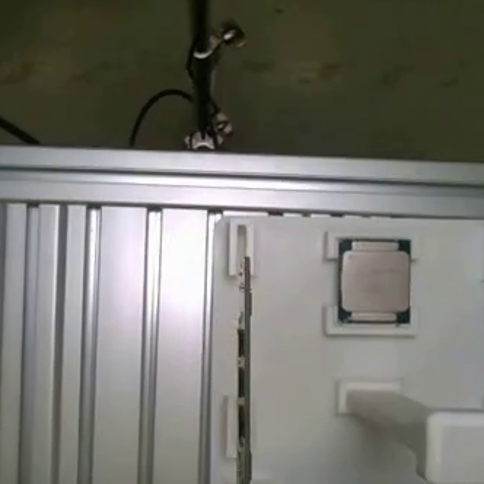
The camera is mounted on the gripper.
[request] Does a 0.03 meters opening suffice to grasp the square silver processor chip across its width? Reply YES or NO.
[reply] NO
